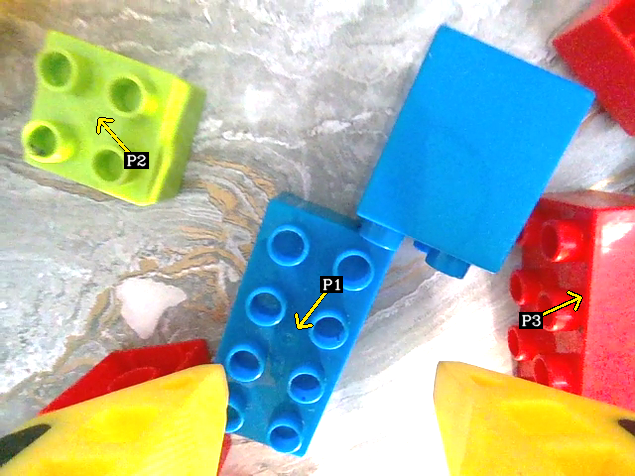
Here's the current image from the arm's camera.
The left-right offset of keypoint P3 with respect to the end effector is 5cm to the right.
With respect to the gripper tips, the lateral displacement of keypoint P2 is 5cm to the left.
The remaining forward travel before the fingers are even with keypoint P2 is 2cm.
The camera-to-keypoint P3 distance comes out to 8cm.
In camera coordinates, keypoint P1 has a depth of 10cm.
